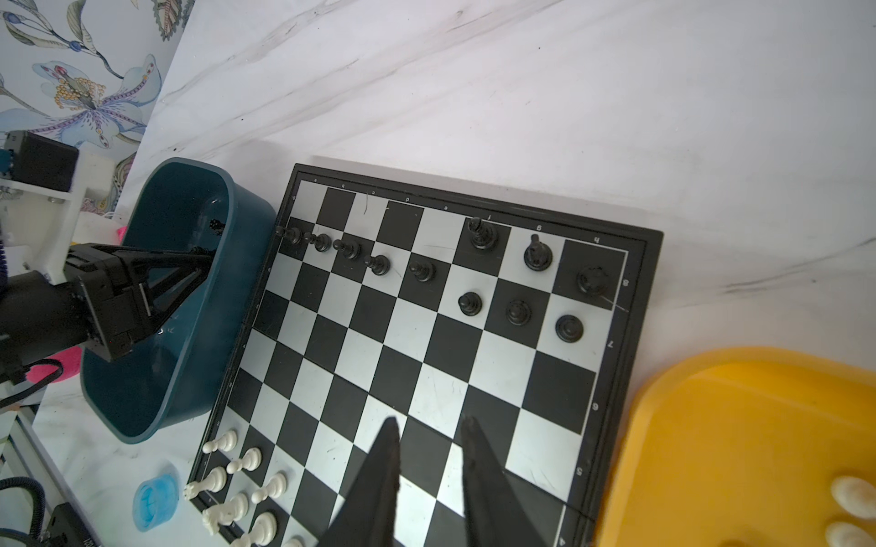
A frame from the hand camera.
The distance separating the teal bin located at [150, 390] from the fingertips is 400 mm.
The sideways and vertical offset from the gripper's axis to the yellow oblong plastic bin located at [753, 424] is 176 mm right and 61 mm down.
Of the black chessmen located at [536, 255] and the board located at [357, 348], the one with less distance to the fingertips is the black chessmen.
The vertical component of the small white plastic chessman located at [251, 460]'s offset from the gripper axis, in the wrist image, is 172 mm down.
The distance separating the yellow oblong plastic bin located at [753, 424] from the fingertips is 192 mm.
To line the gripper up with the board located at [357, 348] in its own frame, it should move 53 mm left and 84 mm down.
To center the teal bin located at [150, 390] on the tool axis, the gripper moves 302 mm left and 188 mm down.
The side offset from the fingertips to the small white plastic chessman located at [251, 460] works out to 146 mm left.
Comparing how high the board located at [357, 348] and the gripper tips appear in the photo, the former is higher.
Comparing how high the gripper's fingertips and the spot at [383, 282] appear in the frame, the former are lower.
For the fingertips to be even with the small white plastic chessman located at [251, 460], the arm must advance 99 mm.
